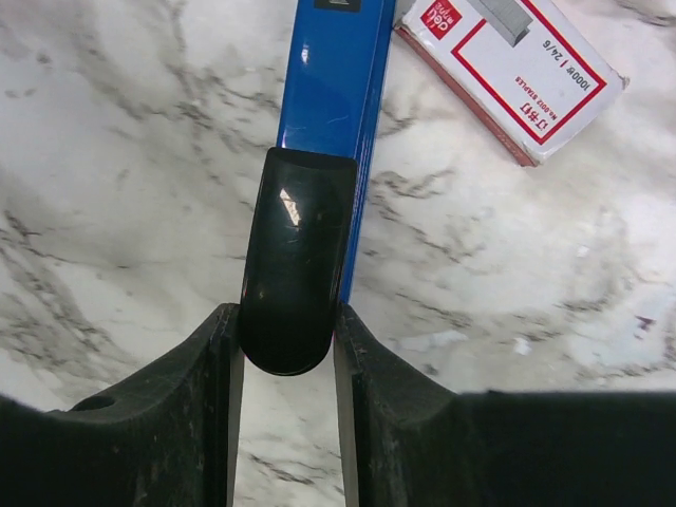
| 3D distance between the spot at 472,131 and the spot at 621,206 (millimeters) | 62 |
| the spot at 621,206 depth value (millimeters) | 176 |
| farther one between the spot at 39,75 and the spot at 165,407 | spot at 39,75 |
| estimated 3D distance, the spot at 258,142 to the spot at 165,407 (millimeters) | 125 |
| the spot at 369,30 to the spot at 39,75 dist (millimeters) | 135 |
| distance to the spot at 472,131 minus distance to the spot at 369,30 (millimeters) | 50 |
